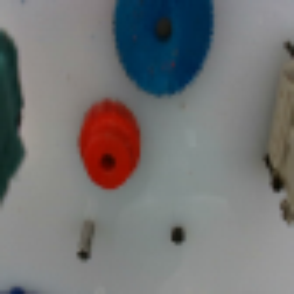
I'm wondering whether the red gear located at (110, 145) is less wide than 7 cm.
Yes.

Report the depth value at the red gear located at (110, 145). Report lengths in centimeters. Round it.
22 cm.

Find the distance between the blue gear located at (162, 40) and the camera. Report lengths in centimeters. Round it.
20 cm.

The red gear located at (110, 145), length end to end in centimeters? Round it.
8 cm.

